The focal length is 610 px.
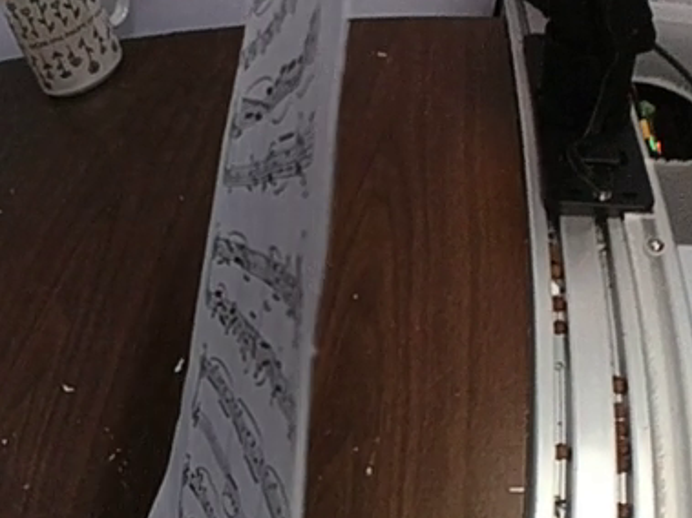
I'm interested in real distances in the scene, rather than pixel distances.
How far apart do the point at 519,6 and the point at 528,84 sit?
0.133 metres

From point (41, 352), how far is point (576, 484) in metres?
0.304

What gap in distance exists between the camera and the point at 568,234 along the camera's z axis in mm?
346

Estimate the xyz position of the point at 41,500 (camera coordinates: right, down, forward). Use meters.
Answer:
(-0.157, 0.125, 0.274)

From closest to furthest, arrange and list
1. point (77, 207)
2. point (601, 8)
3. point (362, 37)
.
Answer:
1. point (601, 8)
2. point (77, 207)
3. point (362, 37)

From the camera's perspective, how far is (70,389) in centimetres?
31.7

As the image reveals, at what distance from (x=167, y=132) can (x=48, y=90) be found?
16.3 centimetres

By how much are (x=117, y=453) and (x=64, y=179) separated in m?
0.247

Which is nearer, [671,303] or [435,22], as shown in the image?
[671,303]

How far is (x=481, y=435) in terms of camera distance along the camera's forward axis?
276mm

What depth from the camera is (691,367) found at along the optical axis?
11.02 inches

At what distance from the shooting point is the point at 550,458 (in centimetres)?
26.3

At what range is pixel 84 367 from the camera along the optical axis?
325 mm

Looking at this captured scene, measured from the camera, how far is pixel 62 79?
0.506 metres

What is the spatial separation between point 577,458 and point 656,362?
0.069m

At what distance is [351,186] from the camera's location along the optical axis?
1.287ft

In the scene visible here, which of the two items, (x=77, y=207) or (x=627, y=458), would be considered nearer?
(x=627, y=458)

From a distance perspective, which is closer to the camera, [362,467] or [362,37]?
[362,467]

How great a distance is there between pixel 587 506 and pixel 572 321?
0.325ft

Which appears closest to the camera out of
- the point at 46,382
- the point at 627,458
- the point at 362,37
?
the point at 627,458

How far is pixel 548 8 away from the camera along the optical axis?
32.0 cm

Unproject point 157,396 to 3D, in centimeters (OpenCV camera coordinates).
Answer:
(-9.9, 7.3, 30.8)

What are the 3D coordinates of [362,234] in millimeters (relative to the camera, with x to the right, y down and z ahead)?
(10, -15, 364)
